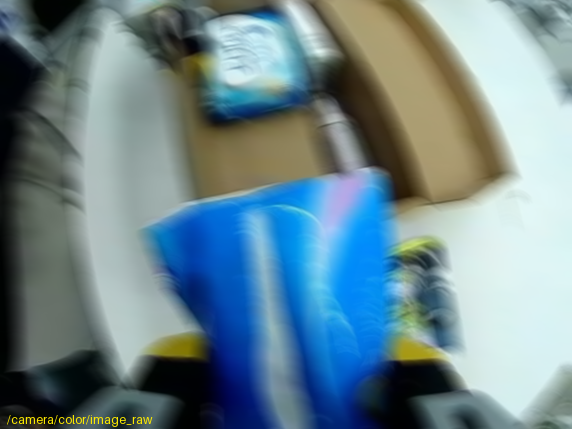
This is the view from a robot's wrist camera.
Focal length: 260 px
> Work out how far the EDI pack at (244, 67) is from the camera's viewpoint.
8.3 inches
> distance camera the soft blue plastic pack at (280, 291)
3.0 inches
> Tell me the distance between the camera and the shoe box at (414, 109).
7.7 inches
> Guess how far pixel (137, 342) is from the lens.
8.8 inches
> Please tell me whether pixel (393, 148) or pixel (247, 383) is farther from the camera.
pixel (393, 148)
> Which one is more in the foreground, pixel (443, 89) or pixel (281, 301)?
pixel (281, 301)
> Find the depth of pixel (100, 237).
9.4 inches
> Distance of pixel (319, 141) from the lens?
10.4 inches
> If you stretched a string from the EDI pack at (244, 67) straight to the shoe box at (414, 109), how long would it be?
6.3 inches
